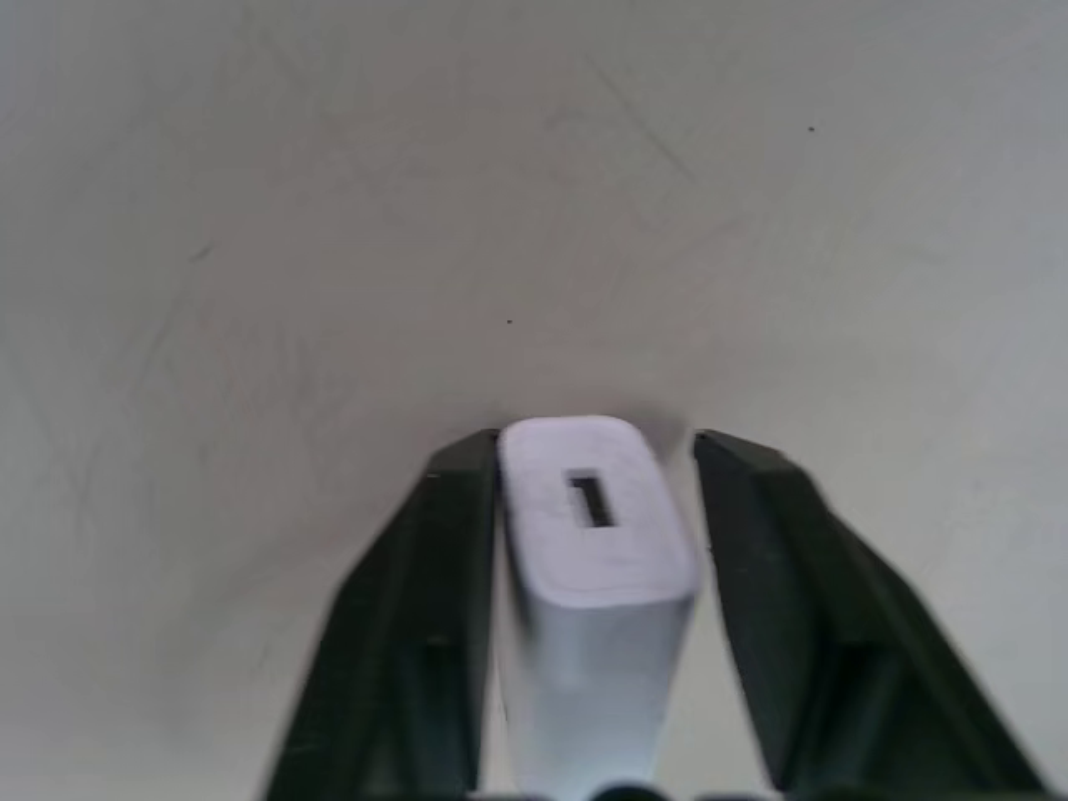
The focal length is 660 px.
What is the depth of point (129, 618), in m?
0.114
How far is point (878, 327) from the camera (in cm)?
10.2
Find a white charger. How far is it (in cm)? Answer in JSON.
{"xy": [606, 576], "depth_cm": 8.5}
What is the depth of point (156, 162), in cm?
7.5
